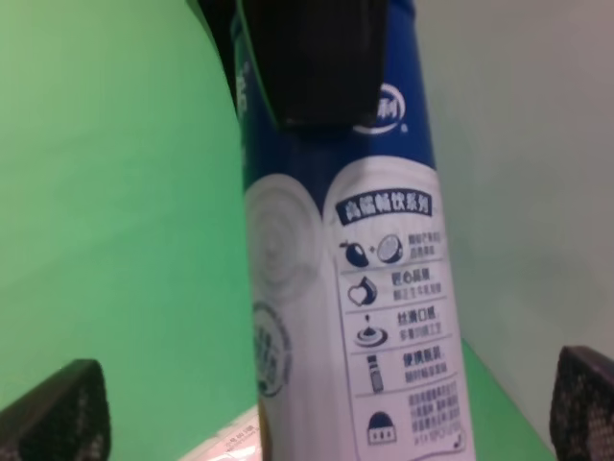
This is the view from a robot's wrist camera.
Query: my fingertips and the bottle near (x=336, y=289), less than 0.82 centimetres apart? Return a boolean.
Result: false
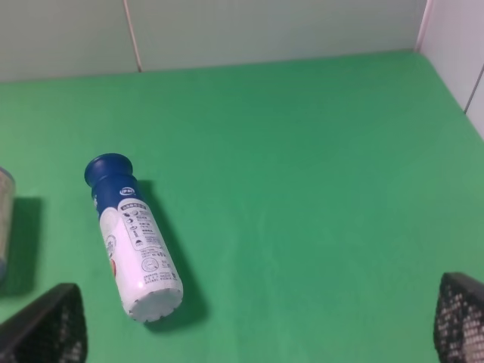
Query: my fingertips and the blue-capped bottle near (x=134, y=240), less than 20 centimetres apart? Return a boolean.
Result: false
